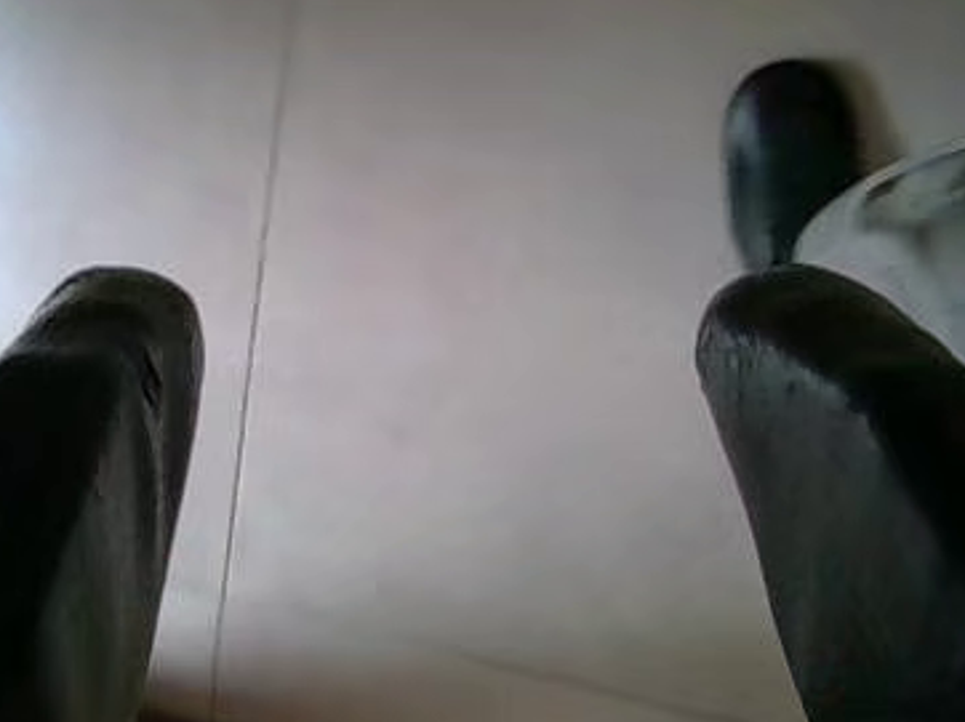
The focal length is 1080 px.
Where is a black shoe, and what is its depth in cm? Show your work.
Pixel: (793, 142)
Edge pixels: (727, 170), (860, 156)
Size in the image = sqrt((860 - 727)^2 + (170 - 156)^2) = 134 px
Actual size: about 7.7 cm
Depth = focal length * actual size / size in the image = 1080 * 7.7 / 134 = 62.1 cm
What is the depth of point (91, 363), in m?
0.078
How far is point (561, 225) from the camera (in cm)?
65.8
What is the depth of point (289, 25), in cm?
68.4
